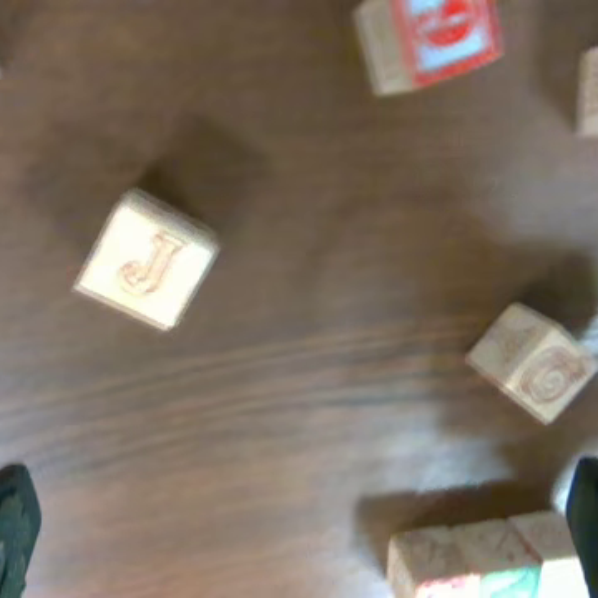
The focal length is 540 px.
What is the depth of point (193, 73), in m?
0.17
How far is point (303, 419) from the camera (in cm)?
22.2
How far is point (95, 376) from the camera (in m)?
0.20
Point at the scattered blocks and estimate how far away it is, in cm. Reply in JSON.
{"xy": [530, 361], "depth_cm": 20.0}
